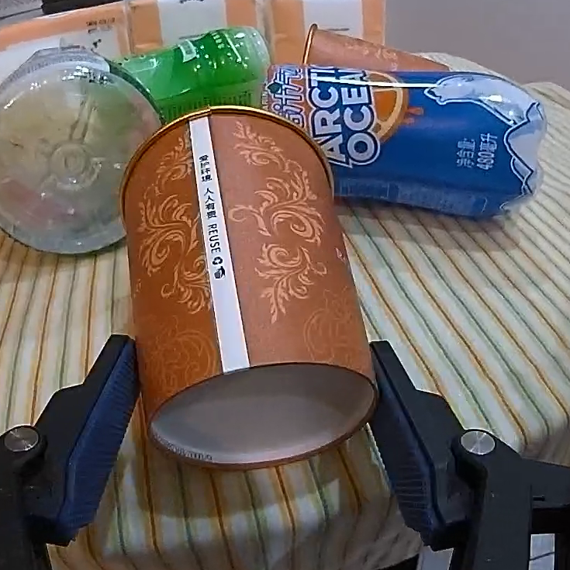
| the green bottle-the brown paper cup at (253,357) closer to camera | brown paper cup |
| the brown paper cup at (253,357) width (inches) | 2.1 |
